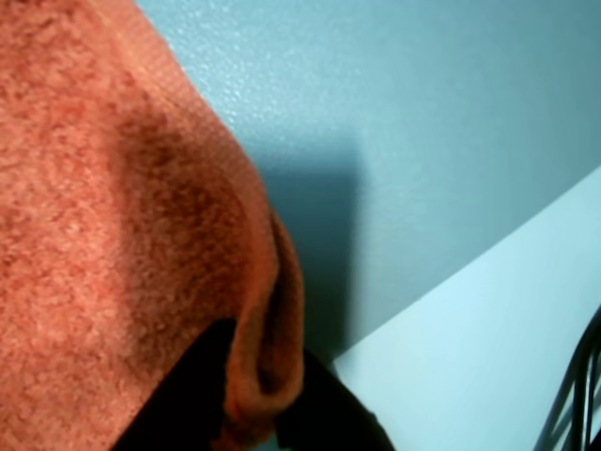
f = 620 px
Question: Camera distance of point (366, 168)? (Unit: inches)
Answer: 5.2

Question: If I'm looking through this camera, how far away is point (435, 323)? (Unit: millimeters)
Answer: 148

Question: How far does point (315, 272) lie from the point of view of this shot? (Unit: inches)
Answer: 5.4

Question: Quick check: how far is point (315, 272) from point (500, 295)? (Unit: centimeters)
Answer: 4.6

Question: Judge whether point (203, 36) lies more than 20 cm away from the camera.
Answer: nope

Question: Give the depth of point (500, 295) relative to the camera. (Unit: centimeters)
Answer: 14.9

